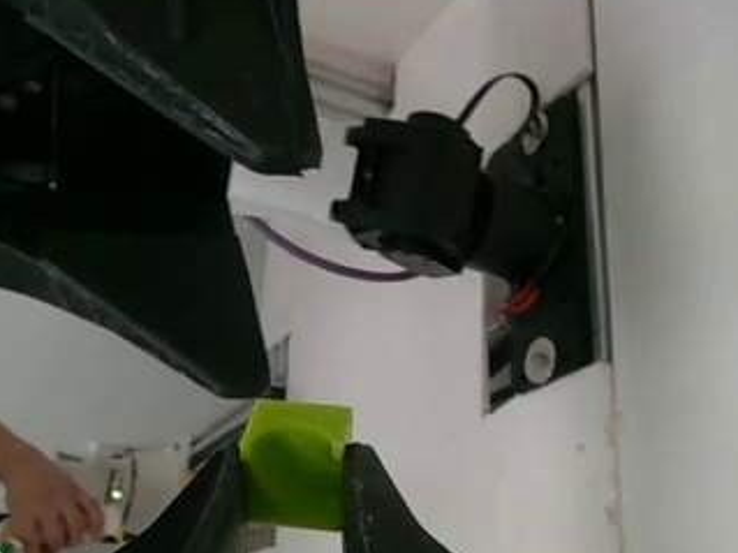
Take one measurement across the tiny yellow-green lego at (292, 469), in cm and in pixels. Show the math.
True size ≈ 2.0 cm
Edge pixels: (288, 526), (297, 401)
Apparent size = √((297 - 288)² + (526 - 401)²) = 125 px
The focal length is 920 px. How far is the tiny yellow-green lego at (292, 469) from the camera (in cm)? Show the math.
Depth = focal length × true size / apparent size = 920 × 2.0 / 125 = 14.7 cm
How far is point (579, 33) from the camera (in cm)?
62.1
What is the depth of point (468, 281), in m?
0.695
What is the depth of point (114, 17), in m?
0.179
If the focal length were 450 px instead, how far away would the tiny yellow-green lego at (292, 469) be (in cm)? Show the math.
Depth = focal length × true size / apparent size = 450 × 2.0 / 125 = 7.2 cm
